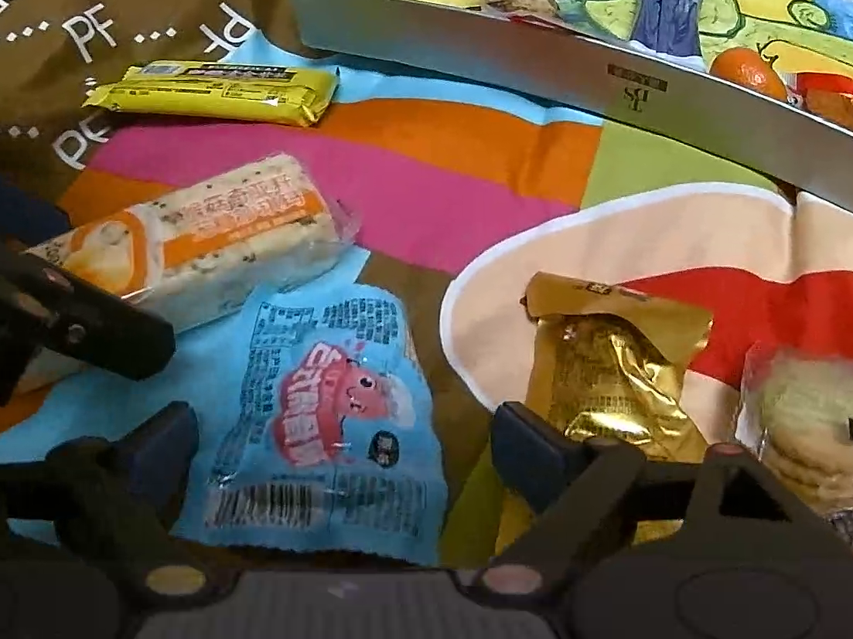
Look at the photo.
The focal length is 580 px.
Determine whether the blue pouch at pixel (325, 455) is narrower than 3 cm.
no
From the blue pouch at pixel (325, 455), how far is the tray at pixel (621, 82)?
Approximately 16.5 cm.
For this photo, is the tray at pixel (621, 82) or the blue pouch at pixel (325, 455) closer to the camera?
The blue pouch is nearer the lens.
